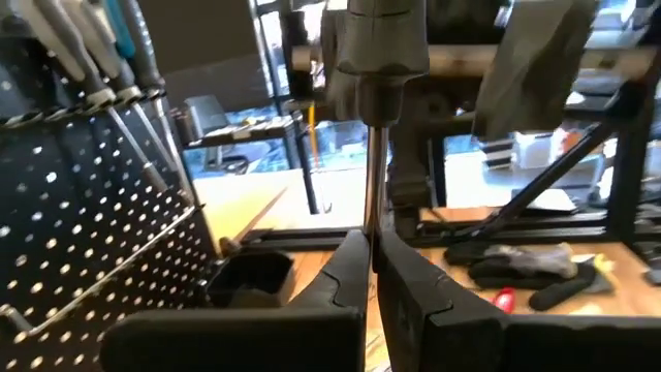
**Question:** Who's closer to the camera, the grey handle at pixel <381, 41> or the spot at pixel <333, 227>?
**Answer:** grey handle at pixel <381, 41>

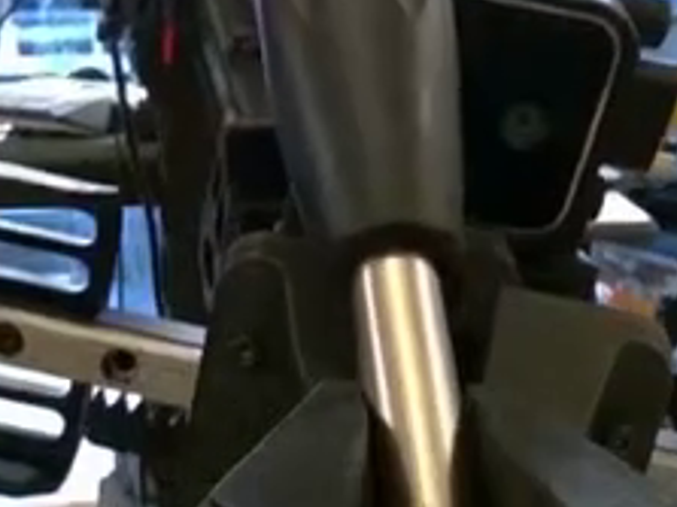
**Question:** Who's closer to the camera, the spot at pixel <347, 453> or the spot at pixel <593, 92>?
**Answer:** spot at pixel <347, 453>

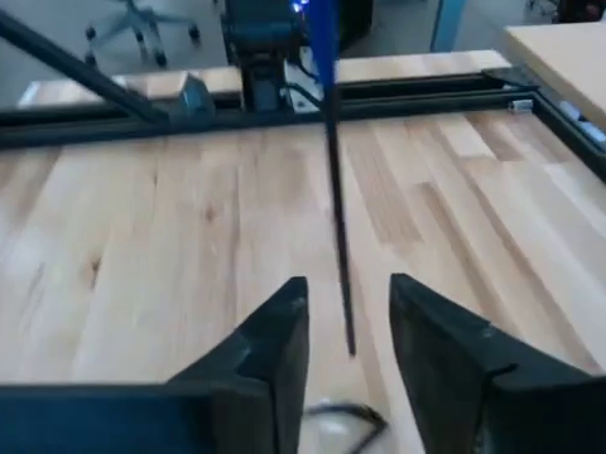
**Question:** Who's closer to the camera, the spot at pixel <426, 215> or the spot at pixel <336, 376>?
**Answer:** spot at pixel <336, 376>

